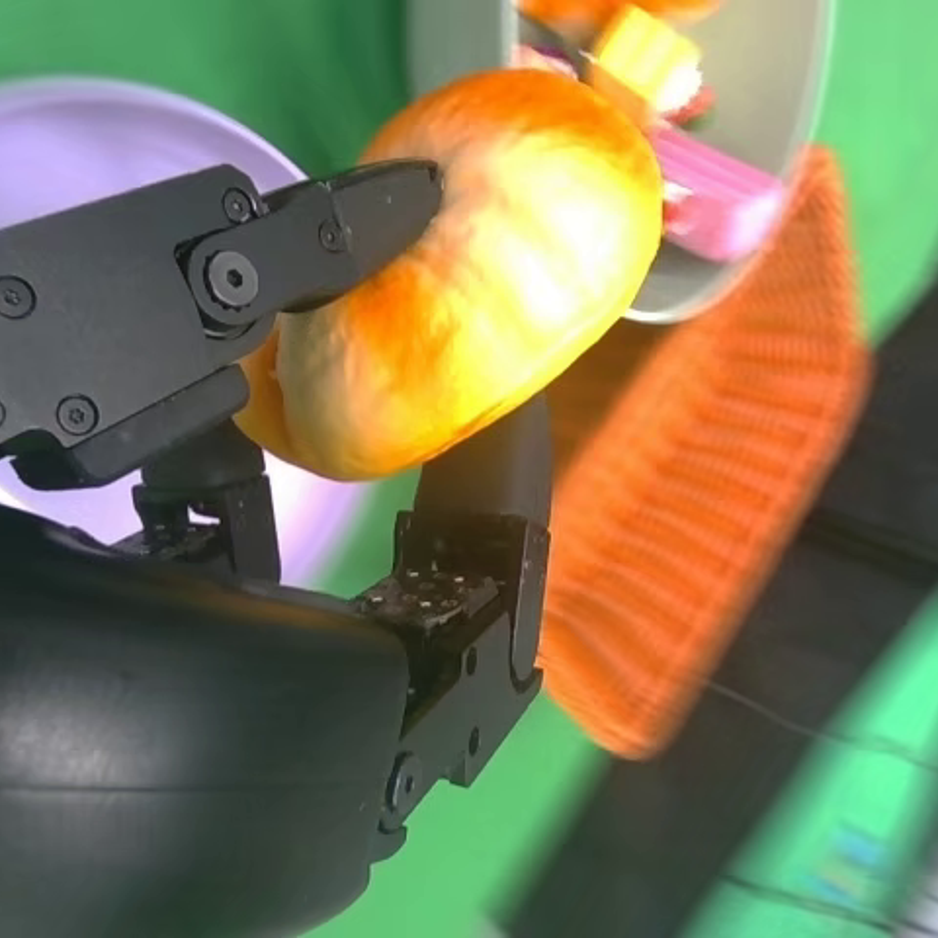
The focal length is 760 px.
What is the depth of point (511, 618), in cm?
15.1
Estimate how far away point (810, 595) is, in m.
0.877
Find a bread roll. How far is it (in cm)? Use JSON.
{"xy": [534, 255], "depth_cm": 14.0}
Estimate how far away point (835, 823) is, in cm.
72.2
